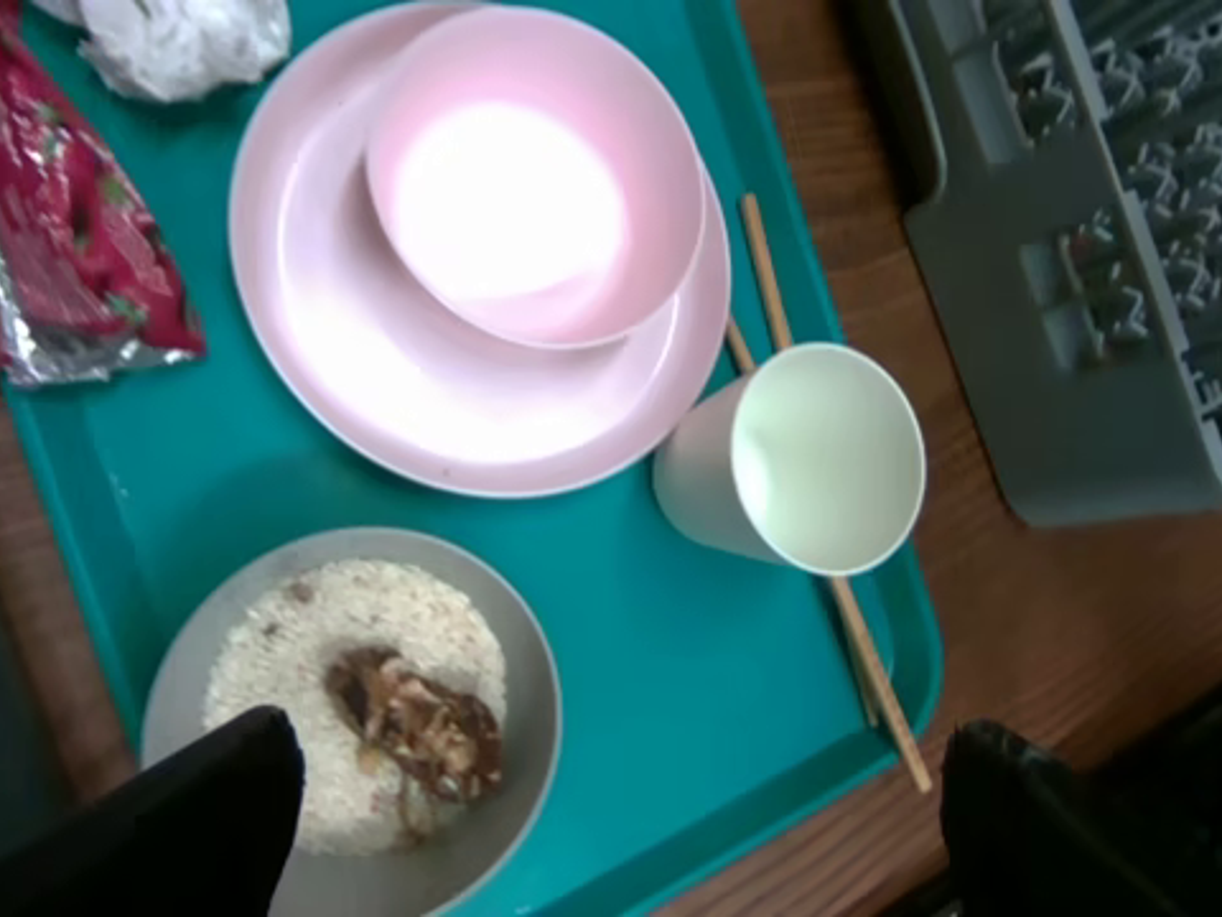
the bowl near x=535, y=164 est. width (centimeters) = 12
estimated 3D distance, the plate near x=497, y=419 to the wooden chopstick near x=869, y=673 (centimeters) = 19
